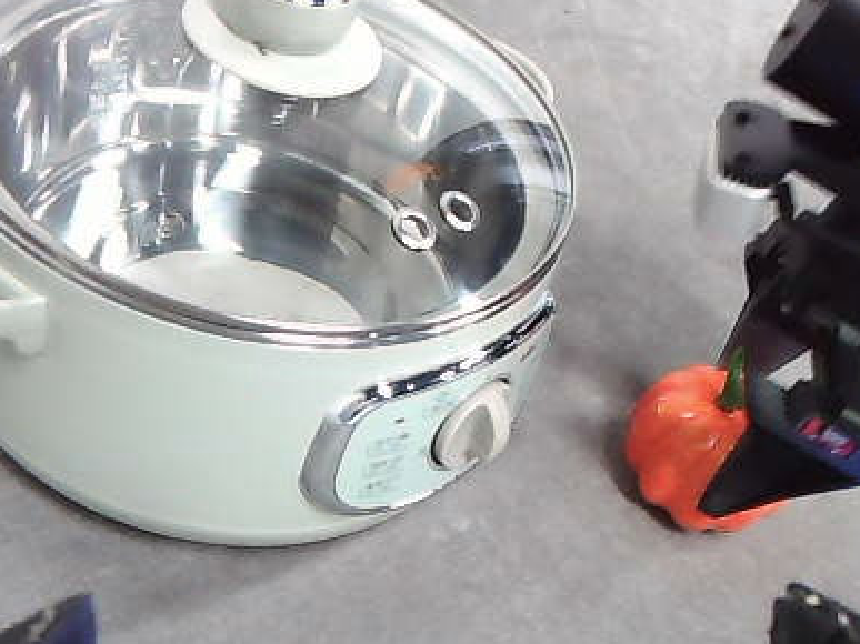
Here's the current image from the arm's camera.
Query: If the pot at (236, 200) were slid straight up to the top edge of the photo, would it still be in the right half?
Result: no
Query: Is this statement true or false: the pot at (236, 200) is larger than the knob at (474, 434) in real life?
Result: true
Query: To describe the knob compared to the pot at (236, 200) in real life, which word is inaccurate, smaller or bigger?
Result: bigger
